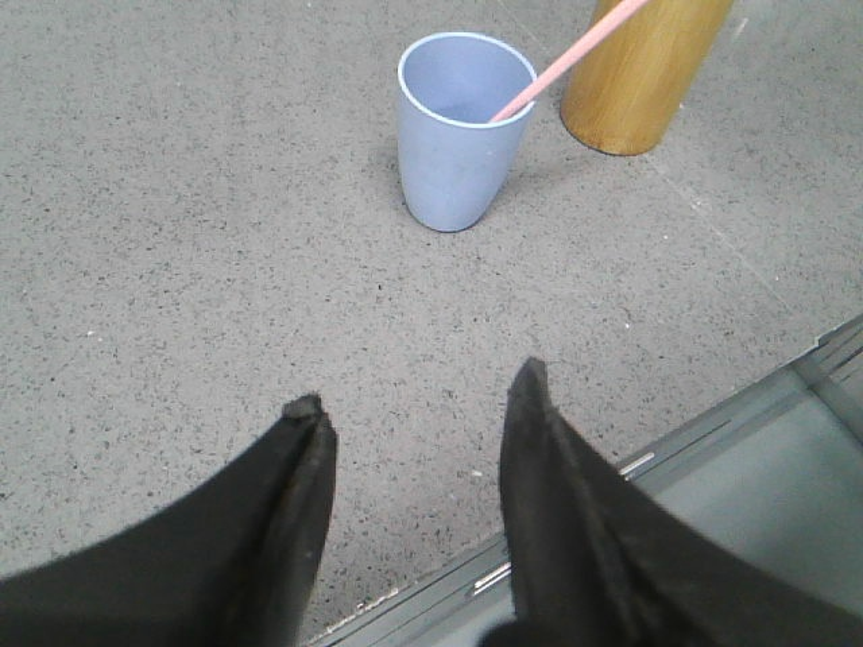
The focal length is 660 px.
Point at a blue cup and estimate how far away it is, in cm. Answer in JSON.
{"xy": [456, 77], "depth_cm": 40.5}
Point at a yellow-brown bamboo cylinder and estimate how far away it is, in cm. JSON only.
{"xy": [627, 88], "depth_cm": 44.8}
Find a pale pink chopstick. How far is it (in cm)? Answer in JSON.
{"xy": [537, 84], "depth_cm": 35.2}
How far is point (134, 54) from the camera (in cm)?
50.4
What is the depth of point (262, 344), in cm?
38.0
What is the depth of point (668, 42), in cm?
41.4
